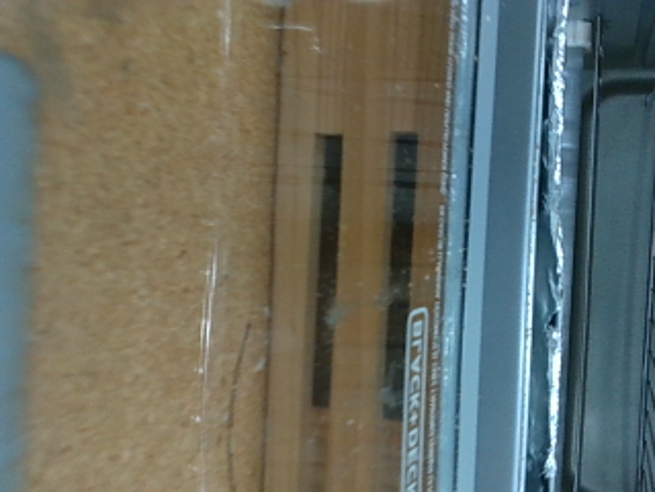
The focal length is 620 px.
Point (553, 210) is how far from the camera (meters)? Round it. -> 0.19 m
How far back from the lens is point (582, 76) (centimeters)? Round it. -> 28 cm
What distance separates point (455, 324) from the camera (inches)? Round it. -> 7 in
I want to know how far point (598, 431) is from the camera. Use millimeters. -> 395 mm
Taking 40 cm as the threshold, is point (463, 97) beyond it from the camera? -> no
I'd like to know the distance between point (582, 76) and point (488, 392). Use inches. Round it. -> 6 in
